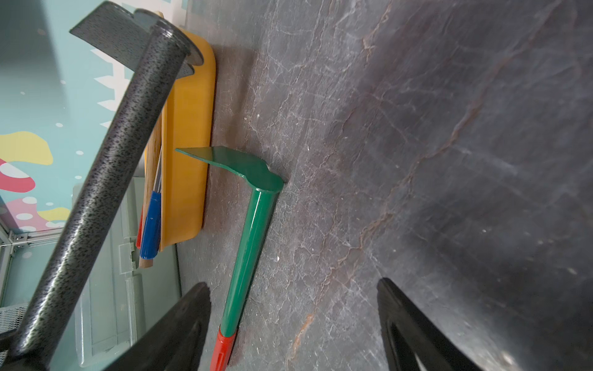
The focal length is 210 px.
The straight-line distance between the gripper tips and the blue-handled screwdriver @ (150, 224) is 34.5 centimetres.
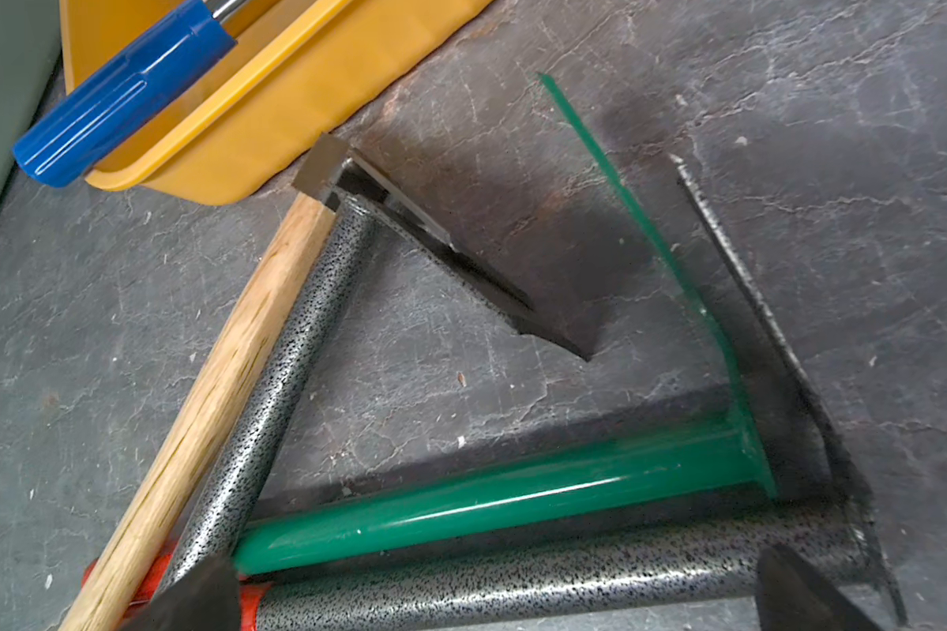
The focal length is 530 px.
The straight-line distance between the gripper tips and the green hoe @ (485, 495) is 10.3 centimetres.
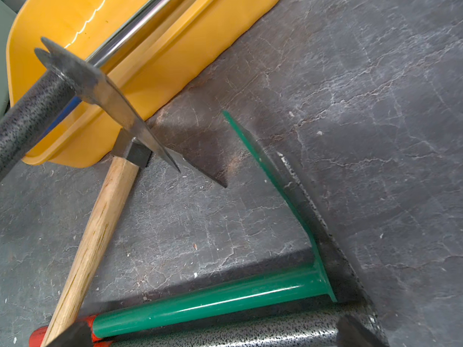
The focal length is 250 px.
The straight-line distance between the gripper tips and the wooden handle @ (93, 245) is 20.2 centimetres.
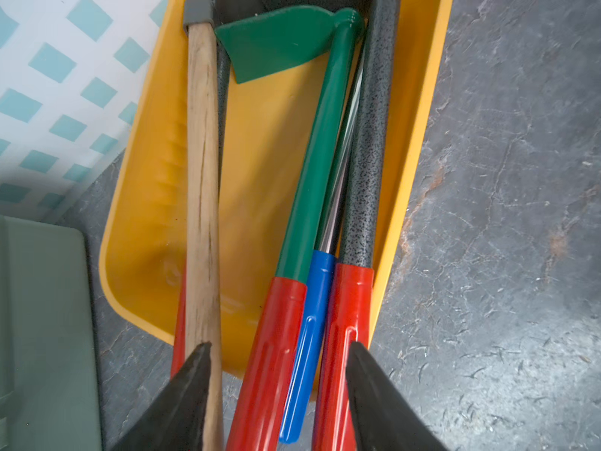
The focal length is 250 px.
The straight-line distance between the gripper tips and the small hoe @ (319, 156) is 13.3 centimetres.
